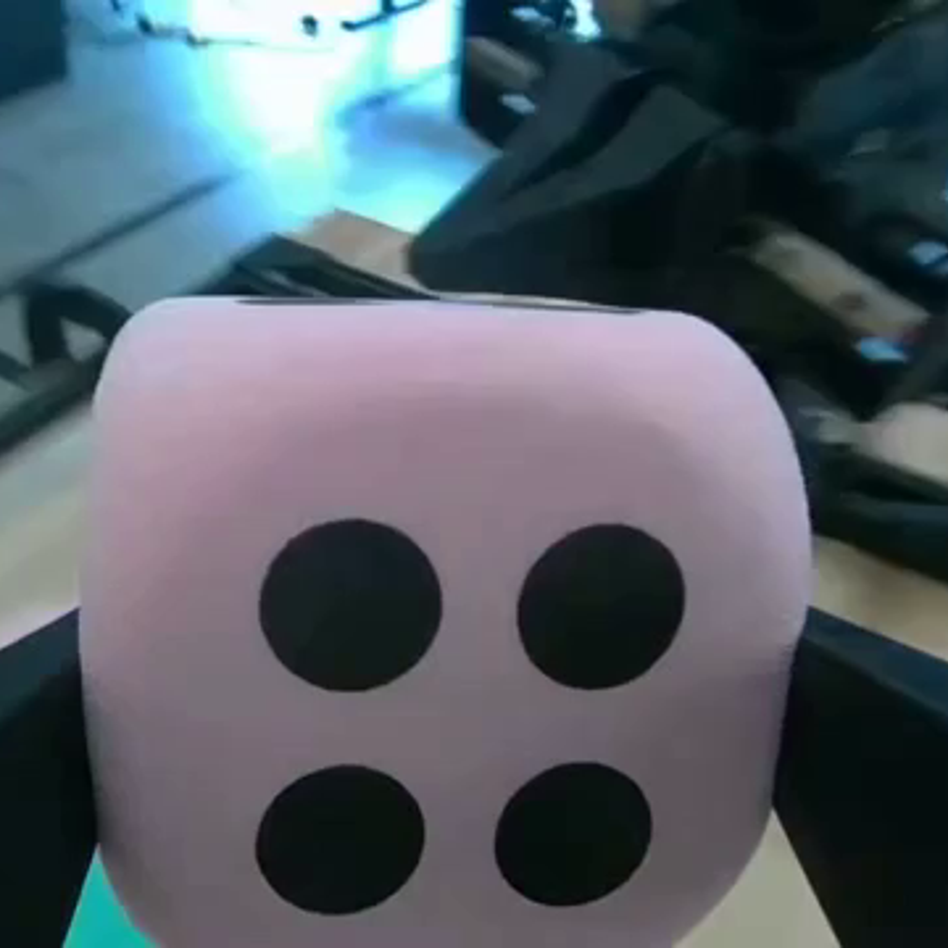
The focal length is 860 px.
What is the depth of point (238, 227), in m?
2.663
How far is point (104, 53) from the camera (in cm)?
374.5
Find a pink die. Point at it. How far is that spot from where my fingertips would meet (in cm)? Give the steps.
Where the fingertips would meet: pixel (440, 631), depth ≈ 11.0 cm
Pink die: pixel (446, 575), depth ≈ 8.1 cm
Forward = object depth - fingertip depth = 8.1 - 11.0 = -2.9 cm
Right of the fingertips ≈ -0.2 cm
Down from the fingertips ≈ -1.0 cm
Straight-line distance = √(forward² + right² + down²) = √((-2.9)² + (-0.2)² + (-1.0)²) = 3.1 cm
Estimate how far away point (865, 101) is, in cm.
22.4
